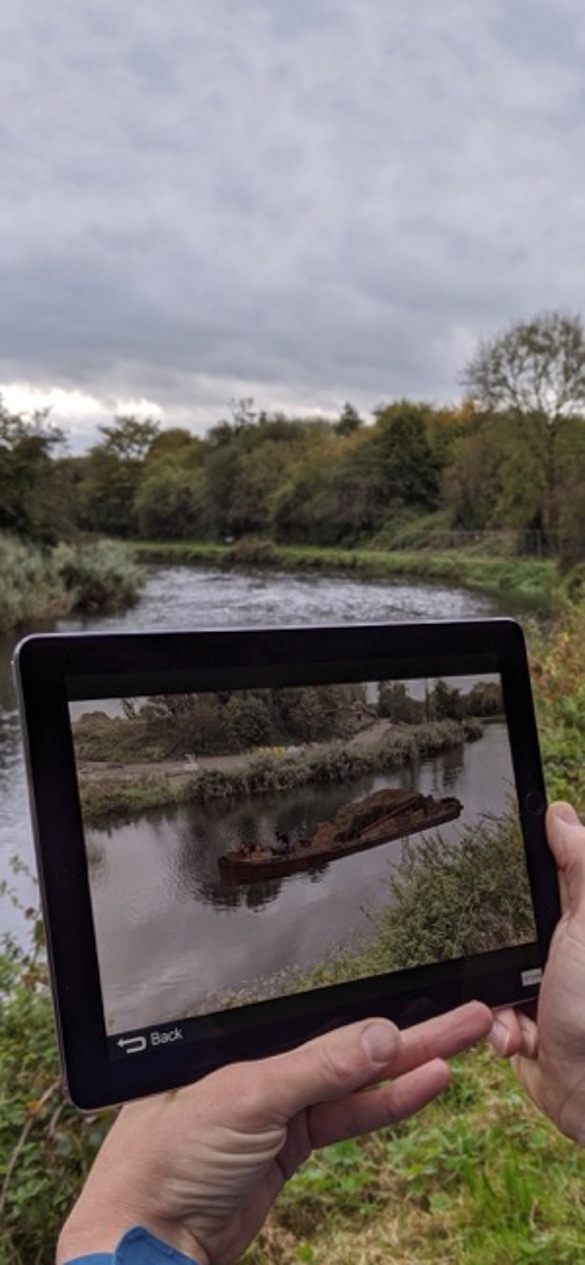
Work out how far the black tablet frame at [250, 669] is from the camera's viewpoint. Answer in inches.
21.5
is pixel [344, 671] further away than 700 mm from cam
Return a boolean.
false
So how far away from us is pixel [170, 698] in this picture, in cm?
53.5
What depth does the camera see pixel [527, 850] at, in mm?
603
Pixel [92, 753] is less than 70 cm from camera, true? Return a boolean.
true
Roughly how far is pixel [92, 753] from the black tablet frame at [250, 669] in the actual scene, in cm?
8.5
